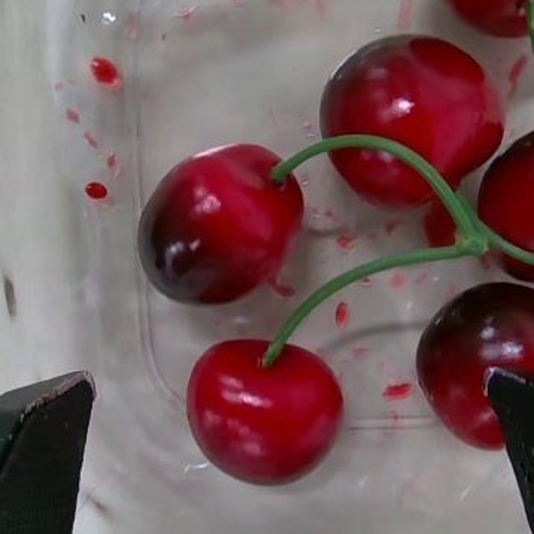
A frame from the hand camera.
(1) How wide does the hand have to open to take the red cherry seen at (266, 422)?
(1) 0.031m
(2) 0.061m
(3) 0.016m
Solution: 1
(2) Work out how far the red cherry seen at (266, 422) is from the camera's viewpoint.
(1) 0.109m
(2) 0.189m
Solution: 1
